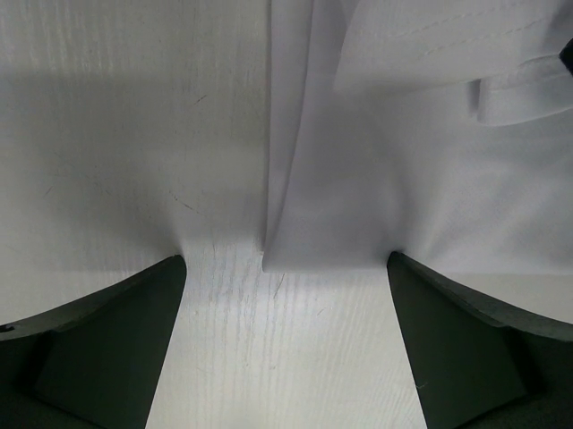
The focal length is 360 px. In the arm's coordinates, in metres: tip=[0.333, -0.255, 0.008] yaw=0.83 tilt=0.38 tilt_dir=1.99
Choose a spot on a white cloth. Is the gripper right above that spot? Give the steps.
White cloth: at (395, 93)
Spot straight below the gripper: (277, 259)
Gap right in the picture ≈ 0.040 m
Gap up in the picture ≈ 0.067 m
Picture right, in the arm's axes = (cos(yaw), sin(yaw)) = (cos(0.83), sin(0.83)) = (0.675, 0.738)
Picture up, in the arm's axes = (-sin(yaw), cos(yaw)) = (-0.738, 0.675)
Move = gap right * picture right + gap up * picture up = 0.040 * (0.675, 0.738) + 0.067 * (-0.738, 0.675) = (-0.022, 0.075) m
New position = tip + move = (0.333, -0.255) + (-0.022, 0.075) = (0.311, -0.180) m
Distance to move = sqrt((-0.022)^2 + 0.075^2) = 0.078 m
Lined up (within 0.02 m)? 0.078 >= 0.02, so no
